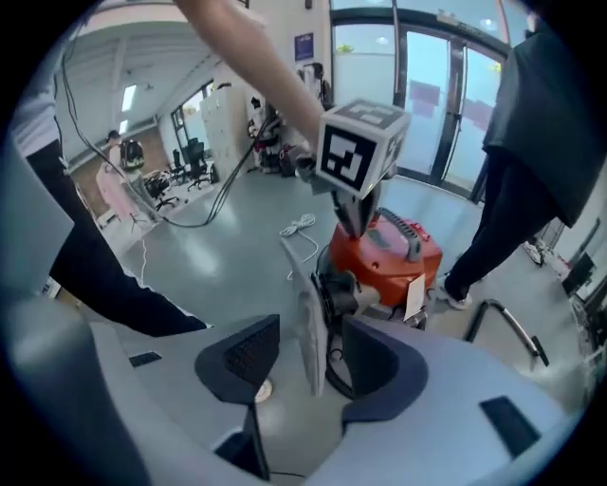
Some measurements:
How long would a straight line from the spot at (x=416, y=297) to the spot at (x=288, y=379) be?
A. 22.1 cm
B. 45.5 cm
B. 45.5 cm

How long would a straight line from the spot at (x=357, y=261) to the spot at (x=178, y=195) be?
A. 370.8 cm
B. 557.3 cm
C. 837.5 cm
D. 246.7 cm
A. 370.8 cm

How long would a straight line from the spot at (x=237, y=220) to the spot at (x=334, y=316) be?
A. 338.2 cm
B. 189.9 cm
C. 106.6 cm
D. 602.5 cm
C. 106.6 cm

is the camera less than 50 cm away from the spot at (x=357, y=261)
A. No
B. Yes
B. Yes

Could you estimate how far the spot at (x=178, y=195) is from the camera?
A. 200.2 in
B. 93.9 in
B. 93.9 in

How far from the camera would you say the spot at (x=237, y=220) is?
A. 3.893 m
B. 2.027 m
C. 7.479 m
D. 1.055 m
D. 1.055 m

